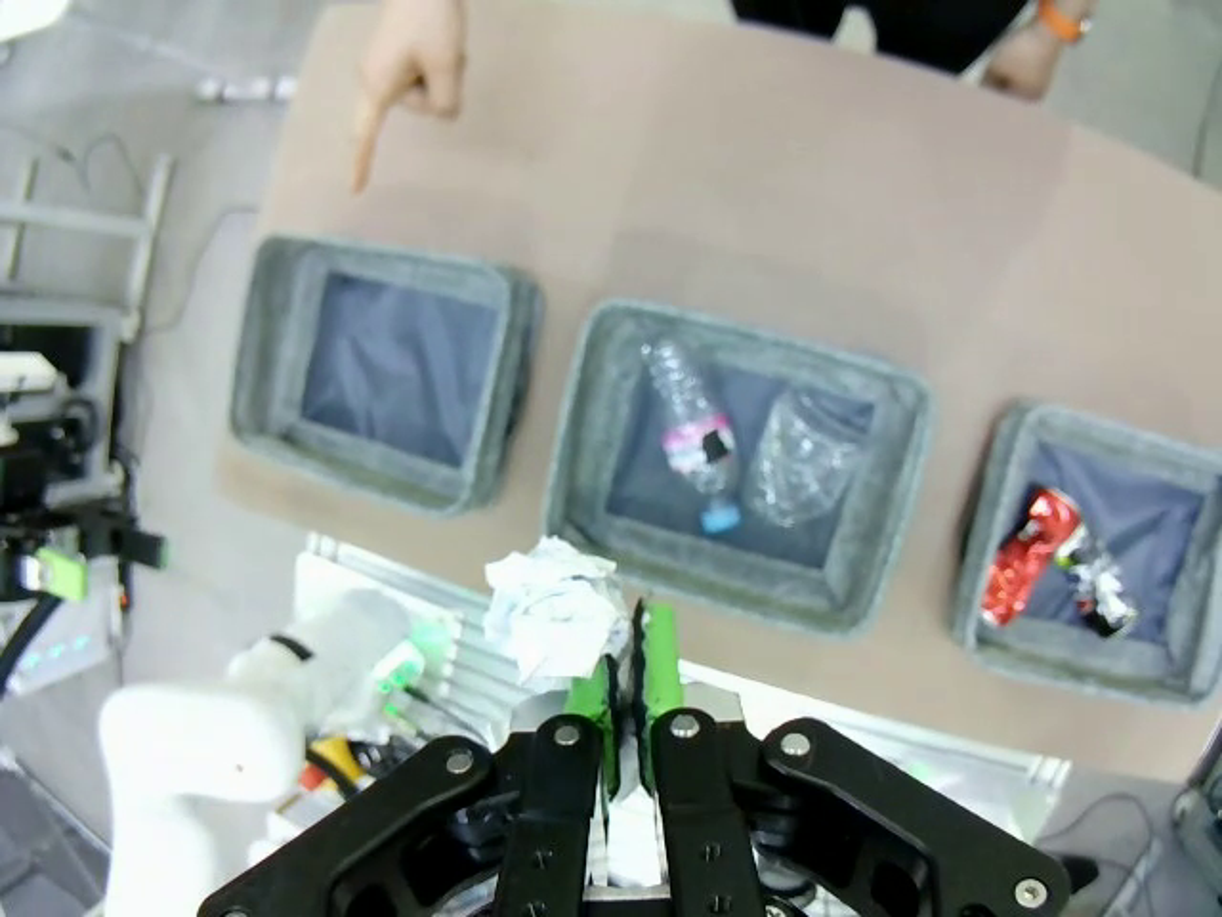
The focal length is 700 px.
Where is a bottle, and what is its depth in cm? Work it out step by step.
Location: (697, 440)
Edge pixels: (667, 338), (724, 530)
Size in the image = √((724 − 667)² + (530 − 338)²) = 200 px
True size ≈ 16.8 cm
Depth = focal length × true size ÷ size in the image = 700 × 16.8 ÷ 200 = 58.8 cm
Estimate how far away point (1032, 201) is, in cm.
51.4
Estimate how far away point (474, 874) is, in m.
0.101
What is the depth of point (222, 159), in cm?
172.0
